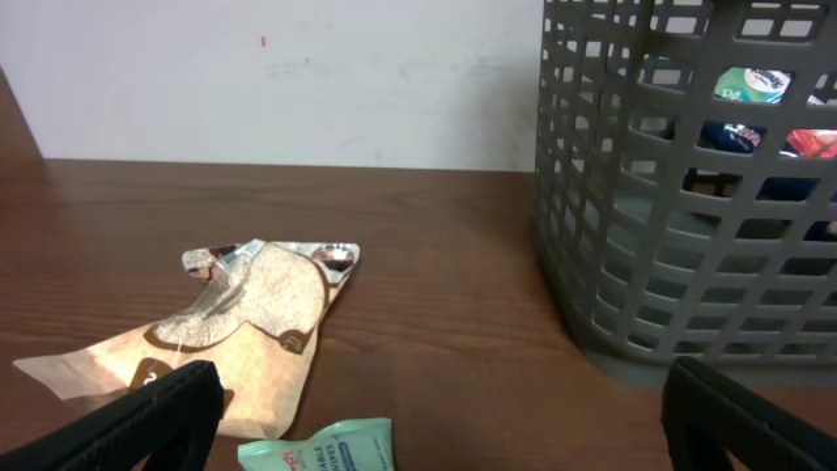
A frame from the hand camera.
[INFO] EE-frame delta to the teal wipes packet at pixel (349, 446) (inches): 1.5 to the left, 5.0 down and 3.3 forward
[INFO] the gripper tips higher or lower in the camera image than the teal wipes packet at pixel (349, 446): higher
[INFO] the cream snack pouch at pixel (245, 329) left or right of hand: left
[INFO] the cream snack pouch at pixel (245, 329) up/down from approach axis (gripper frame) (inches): 4.9 down
